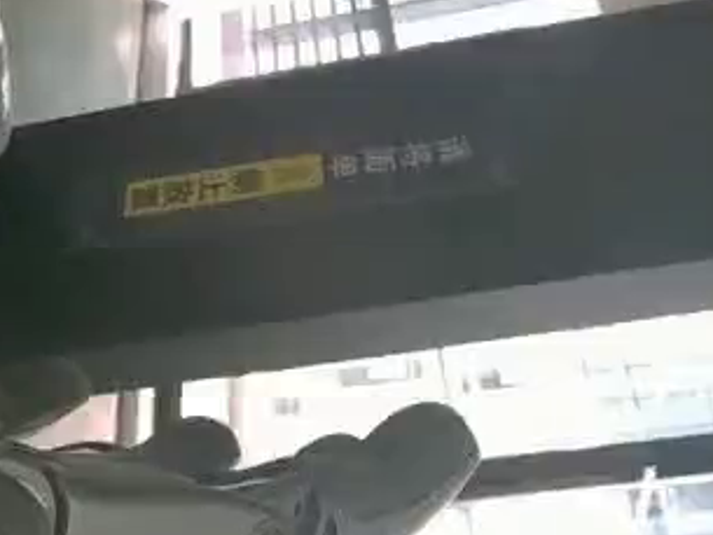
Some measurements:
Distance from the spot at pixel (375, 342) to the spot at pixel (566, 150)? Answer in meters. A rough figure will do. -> My estimate is 0.11 m.
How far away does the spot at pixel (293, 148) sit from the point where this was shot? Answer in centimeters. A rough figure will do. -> Roughly 46 cm.
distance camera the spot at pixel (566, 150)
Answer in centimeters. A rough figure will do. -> About 44 cm from the camera.
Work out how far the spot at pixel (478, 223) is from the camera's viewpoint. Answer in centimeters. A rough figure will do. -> I'd estimate 42 cm.
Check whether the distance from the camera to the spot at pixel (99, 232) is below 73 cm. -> yes
